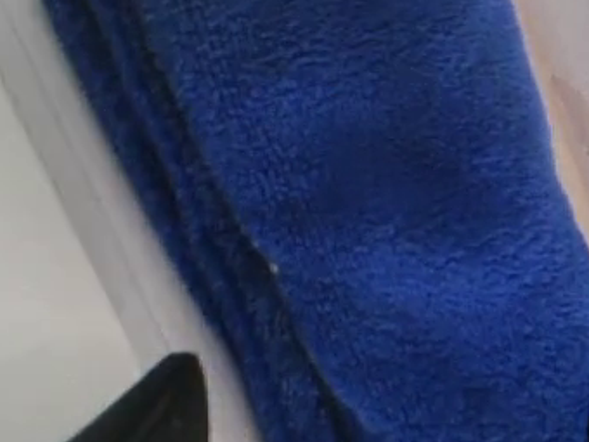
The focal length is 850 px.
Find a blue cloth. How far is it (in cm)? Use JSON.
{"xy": [378, 241], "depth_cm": 13.1}
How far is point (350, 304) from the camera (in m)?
0.13
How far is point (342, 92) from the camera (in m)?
0.13
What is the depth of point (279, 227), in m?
0.13
